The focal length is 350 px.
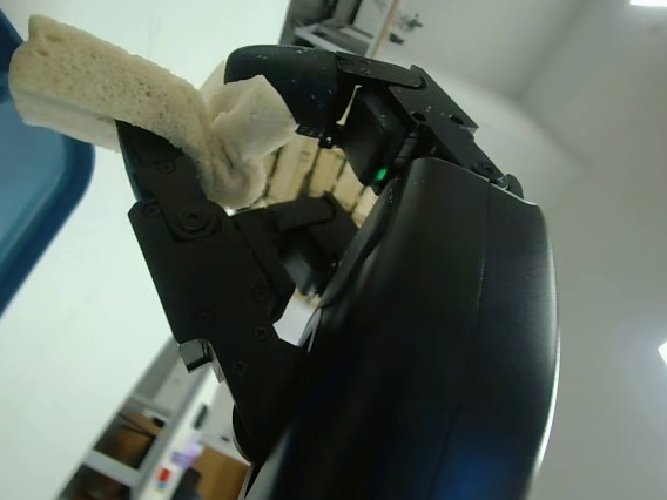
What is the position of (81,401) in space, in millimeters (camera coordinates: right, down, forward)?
(-255, 154, 342)

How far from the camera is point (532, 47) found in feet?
11.306

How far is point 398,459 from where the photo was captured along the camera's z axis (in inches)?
1.92

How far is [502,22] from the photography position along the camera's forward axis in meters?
3.330

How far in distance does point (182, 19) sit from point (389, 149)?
0.215 m

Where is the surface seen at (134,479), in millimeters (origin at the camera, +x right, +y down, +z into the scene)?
(-580, 670, 1002)

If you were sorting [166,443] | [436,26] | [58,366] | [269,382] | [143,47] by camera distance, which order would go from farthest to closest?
[436,26], [166,443], [58,366], [143,47], [269,382]

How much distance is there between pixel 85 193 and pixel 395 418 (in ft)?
0.724

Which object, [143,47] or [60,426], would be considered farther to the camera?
[60,426]

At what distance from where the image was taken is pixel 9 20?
0.122 metres

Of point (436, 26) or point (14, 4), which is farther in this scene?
point (436, 26)

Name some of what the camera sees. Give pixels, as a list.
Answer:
- pale bread slice (106, 92)

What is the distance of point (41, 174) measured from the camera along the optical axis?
169 mm

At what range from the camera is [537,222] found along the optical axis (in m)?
0.075

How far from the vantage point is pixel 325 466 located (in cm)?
5.0

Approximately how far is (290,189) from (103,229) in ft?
9.926

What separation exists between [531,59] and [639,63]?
0.951m

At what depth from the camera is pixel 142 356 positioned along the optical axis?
1.508 ft
